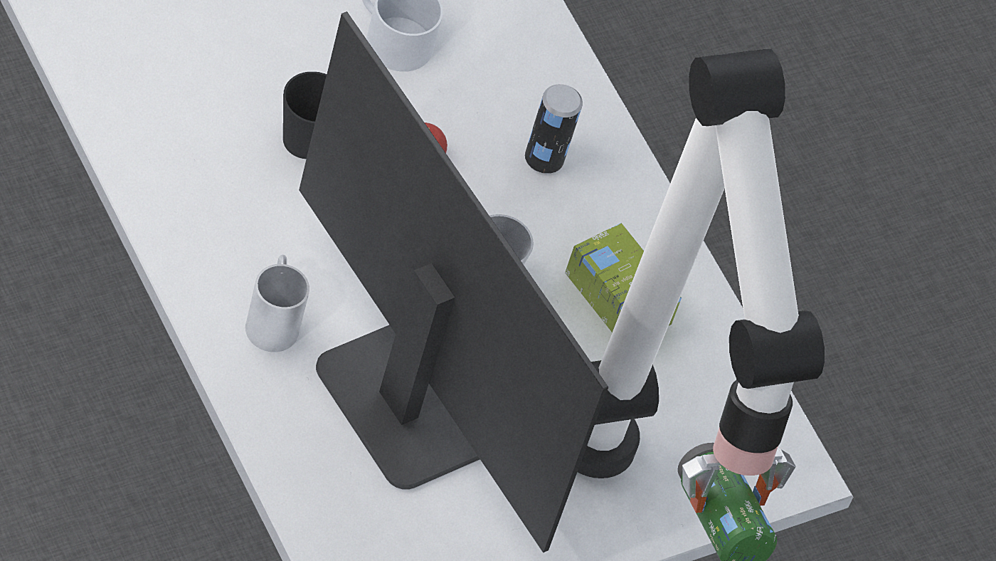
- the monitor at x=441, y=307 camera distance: 16.6 feet
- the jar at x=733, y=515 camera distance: 15.8 feet
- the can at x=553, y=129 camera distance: 17.9 feet
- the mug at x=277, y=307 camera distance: 17.1 feet
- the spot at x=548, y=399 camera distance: 16.2 feet
